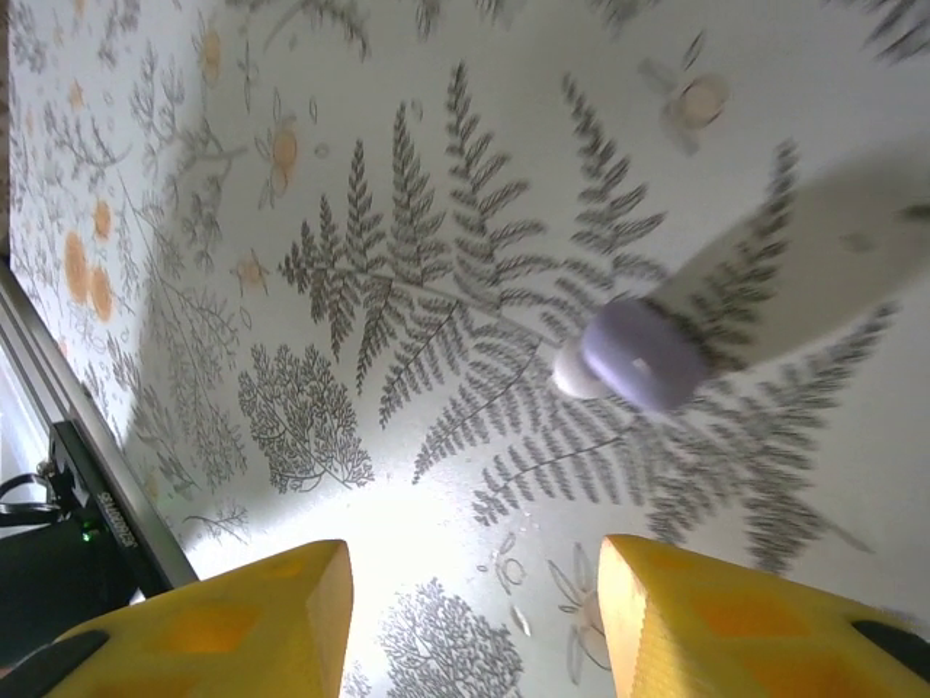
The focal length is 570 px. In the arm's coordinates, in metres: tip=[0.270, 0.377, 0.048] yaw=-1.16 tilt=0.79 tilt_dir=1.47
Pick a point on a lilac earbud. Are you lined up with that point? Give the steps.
Lilac earbud: pixel (631, 352)
Going straight down, the gripper lands at: (581, 507)
Offset right in the picture ≈ 0.017 m
Offset up in the picture ≈ 0.035 m
Picture right, in the arm's axes = (cos(yaw), sin(yaw)) = (cos(-1.16), sin(-1.16)) = (0.399, -0.917)
Picture up, in the arm's axes = (-sin(yaw), cos(yaw)) = (0.917, 0.399)
Move = offset right * picture right + offset up * picture up = 0.017 * (0.399, -0.917) + 0.035 * (0.917, 0.399) = (0.039, -0.002) m
Target = tip + move = (0.270, 0.377) + (0.039, -0.002) = (0.309, 0.375) m
Length of the move = sqrt(0.039^2 + (-0.002)^2) = 0.039 m
Lined up (within 0.02 m)? 0.039 >= 0.02, so no
